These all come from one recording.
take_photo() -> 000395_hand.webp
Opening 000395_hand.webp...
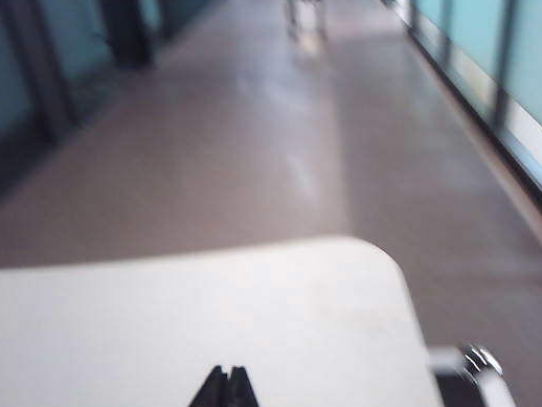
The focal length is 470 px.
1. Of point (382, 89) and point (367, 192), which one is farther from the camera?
point (382, 89)
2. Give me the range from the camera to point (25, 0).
2.4 m
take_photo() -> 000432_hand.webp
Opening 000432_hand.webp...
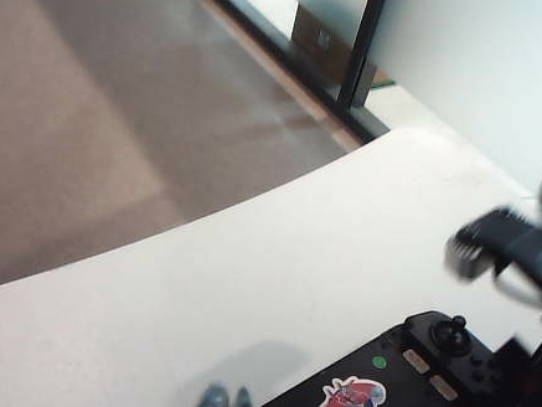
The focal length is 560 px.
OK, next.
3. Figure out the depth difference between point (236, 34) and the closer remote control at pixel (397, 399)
1.9 m
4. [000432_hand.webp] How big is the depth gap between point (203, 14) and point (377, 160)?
1.7 m
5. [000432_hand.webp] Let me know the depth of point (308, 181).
0.6 m
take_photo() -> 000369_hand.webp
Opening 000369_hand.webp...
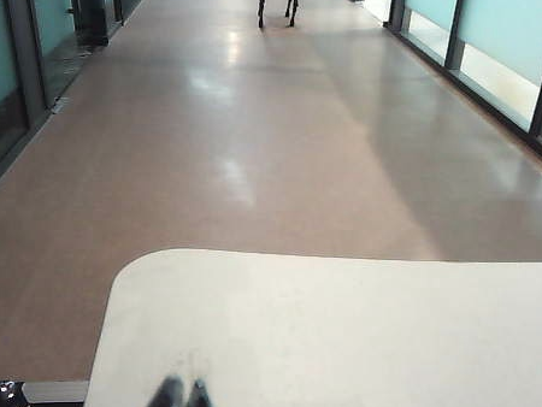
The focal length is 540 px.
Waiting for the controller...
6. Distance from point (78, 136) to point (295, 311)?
2.3 m
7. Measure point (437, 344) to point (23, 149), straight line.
2.3 m
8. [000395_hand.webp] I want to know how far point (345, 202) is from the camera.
1.9 m
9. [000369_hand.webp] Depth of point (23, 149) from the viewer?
2.3 m
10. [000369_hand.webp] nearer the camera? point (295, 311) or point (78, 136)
point (295, 311)
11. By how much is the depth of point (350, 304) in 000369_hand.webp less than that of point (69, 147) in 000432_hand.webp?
1.3 m
